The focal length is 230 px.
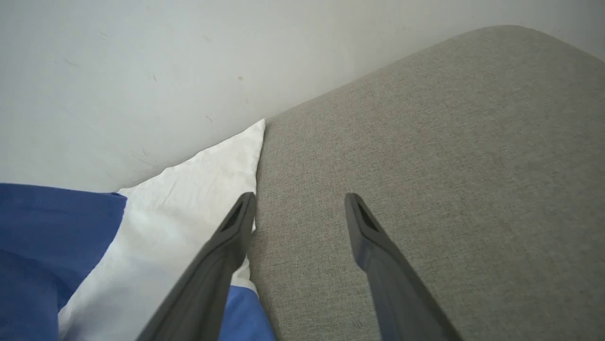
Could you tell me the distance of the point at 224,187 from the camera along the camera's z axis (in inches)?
12.20

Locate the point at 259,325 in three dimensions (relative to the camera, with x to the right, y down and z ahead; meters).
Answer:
(-0.031, 0.117, 0.175)

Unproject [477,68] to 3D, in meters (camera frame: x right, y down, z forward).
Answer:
(0.204, -0.117, 0.264)

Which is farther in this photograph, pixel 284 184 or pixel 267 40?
pixel 267 40

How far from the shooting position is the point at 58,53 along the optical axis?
1.407ft

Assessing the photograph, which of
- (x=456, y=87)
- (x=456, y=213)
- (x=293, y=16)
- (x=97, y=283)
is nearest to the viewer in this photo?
(x=456, y=213)

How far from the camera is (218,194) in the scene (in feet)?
1.002

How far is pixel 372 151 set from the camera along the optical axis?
9.59 inches

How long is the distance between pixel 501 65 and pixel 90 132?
805 mm

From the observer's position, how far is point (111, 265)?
1.046 feet

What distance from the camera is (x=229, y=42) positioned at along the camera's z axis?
0.426 metres

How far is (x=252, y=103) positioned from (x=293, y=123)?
0.202m

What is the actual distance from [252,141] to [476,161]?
281 mm

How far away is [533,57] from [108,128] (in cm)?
78.4

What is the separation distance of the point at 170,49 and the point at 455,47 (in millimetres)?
473

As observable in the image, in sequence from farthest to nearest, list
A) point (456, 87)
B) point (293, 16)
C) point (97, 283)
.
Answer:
1. point (293, 16)
2. point (97, 283)
3. point (456, 87)

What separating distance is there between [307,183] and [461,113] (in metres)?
0.169

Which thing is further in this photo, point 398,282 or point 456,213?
point 456,213

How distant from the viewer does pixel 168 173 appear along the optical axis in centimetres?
43.3

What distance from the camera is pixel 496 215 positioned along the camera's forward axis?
0.161 meters

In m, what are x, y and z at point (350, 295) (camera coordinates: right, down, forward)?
(0.036, 0.092, 0.170)

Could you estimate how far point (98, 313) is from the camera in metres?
0.274

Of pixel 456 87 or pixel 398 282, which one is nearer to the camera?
pixel 398 282
